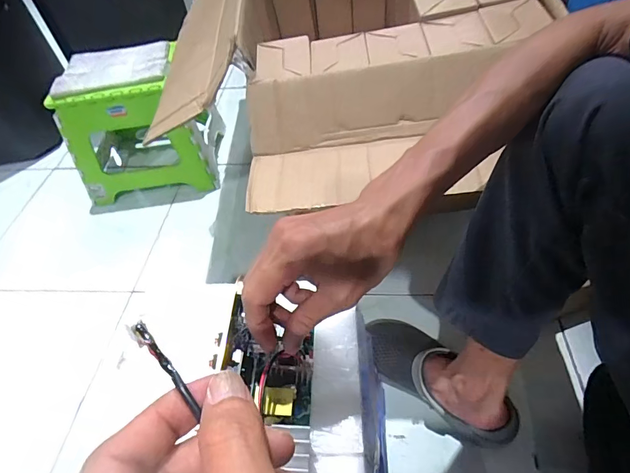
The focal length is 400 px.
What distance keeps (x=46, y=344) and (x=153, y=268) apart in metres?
0.233

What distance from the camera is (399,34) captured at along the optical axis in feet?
1.705

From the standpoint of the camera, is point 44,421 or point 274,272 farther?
point 44,421

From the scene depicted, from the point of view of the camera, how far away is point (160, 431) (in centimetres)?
13.0

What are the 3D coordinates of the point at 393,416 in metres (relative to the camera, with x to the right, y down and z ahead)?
(0.119, 0.274, 0.599)

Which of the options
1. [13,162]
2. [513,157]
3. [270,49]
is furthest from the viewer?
[13,162]

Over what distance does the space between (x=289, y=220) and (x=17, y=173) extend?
1137mm

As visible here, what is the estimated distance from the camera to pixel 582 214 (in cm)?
29.9

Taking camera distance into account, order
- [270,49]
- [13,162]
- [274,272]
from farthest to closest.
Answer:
[13,162] → [270,49] → [274,272]

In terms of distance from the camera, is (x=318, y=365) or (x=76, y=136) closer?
(x=318, y=365)

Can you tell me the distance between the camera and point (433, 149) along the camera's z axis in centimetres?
29.3

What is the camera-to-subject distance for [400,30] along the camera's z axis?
0.527m

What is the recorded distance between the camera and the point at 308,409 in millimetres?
309

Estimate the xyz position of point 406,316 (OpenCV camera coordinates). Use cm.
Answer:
(16.4, 14.4, 70.9)

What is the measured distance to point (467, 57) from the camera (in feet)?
1.533

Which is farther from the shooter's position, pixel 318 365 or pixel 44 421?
pixel 44 421

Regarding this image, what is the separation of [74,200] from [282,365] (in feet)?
3.018

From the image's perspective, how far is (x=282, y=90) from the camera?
1.631 feet

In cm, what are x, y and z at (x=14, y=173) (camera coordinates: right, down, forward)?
(-80.4, -16.7, 107.5)

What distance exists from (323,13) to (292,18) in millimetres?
95

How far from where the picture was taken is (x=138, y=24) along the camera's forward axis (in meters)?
1.102

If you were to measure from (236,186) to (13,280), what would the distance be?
0.526 metres

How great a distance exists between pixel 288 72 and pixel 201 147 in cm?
46.4
